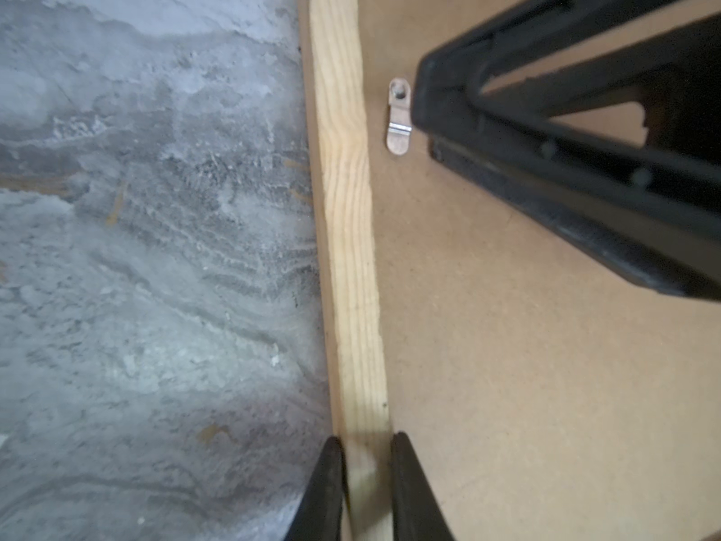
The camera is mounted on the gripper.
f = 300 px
camera to the spot at (234,122) distance pls
Measure in cm. Digits only.
=> 9.7
does the spot at (375,514) sit closer to the lens than the spot at (603,502) does
True or false?
=> true
How much extra distance from the camera does the spot at (499,388) have compared with the spot at (150,511), in cm? Digits only.
=> 2.1
Please give distance of the spot at (234,122) from the spot at (531,515). Measure in cm. Digits only.
=> 17.2
What's the z-distance of the spot at (393,372) from the camera, in cm? Digits only.
=> 10.3
How far is the spot at (531,515) from me, looking through this camera, in cm? Digits only.
=> 11.5
dist the spot at (499,388) to the spot at (393,372), in cm? Digits only.
=> 4.2
Distance between the spot at (375,514) and the spot at (603,502) please
Measure in cm. Digits only.
=> 10.9
